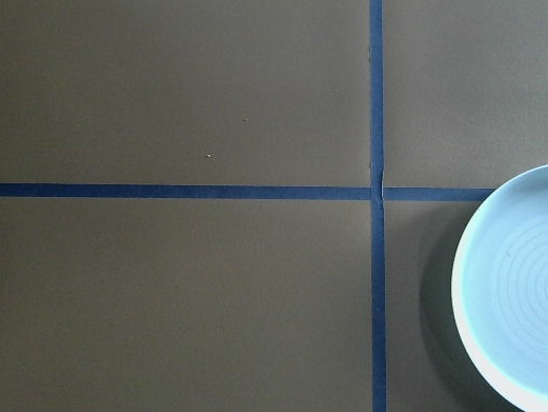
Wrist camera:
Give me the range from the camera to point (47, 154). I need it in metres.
0.369 metres
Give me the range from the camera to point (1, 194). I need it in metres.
0.367 metres
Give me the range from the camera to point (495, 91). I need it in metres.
0.382 metres
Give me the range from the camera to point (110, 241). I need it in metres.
0.366 metres
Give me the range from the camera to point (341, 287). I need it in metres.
0.369 metres
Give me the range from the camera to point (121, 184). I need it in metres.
0.370 metres
